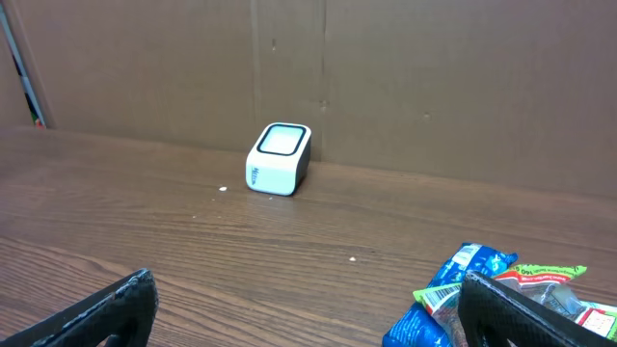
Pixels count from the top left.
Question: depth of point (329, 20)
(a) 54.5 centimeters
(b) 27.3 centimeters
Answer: a

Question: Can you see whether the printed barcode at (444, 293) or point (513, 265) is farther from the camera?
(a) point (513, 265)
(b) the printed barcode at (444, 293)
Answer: a

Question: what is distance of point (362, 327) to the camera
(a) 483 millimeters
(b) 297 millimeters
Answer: b

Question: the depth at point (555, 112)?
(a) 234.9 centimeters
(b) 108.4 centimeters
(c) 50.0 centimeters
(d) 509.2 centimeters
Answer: c

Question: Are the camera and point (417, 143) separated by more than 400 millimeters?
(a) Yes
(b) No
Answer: a

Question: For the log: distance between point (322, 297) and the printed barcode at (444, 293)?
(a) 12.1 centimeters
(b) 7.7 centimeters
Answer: a

